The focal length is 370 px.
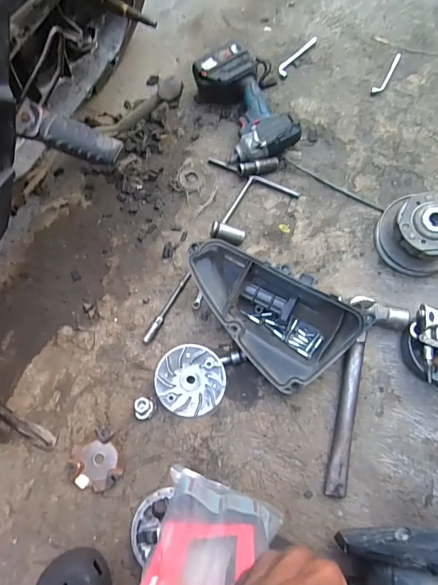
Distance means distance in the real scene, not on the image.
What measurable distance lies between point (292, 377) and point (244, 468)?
0.510 ft

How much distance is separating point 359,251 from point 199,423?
0.409 meters

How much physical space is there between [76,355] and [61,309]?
0.313 ft

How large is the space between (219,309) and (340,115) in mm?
492

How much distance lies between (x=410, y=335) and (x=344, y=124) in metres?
0.446

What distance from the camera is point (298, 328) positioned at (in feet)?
2.044

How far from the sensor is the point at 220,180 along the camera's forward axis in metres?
0.727

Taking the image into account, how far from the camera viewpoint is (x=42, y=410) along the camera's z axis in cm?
59.9

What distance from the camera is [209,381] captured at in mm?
597

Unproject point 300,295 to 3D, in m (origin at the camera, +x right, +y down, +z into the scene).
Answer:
(0.135, 0.005, 0.617)

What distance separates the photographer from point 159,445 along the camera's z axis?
0.580m

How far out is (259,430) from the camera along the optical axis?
1.923 ft

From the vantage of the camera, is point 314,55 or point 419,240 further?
point 314,55

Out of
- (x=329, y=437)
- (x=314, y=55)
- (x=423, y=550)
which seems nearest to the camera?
(x=423, y=550)

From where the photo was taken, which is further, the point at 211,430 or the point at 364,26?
the point at 364,26

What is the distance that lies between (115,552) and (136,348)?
292 millimetres

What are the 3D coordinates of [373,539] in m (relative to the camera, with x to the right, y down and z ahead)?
(0.193, 0.309, 0.468)

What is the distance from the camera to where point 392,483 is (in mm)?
557

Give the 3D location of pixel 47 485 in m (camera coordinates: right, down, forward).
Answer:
(-0.260, 0.292, 0.567)

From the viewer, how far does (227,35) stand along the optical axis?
2.822ft

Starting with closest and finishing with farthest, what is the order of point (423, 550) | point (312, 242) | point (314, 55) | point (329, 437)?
point (423, 550)
point (329, 437)
point (312, 242)
point (314, 55)

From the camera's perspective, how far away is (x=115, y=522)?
54.9 cm
